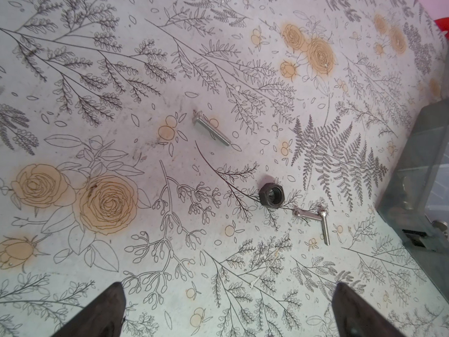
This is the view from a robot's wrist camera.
You point straight at the silver screw seen at 199,119 after moving 2.7 centimeters to the left and 4.3 centimeters up.
To line the gripper up with the black nut seen at 271,194, it needs to move 3.8 centimeters to the right.
The silver screw seen at 199,119 lies ahead of the gripper tips, along the gripper axis, by 11.4 centimeters.
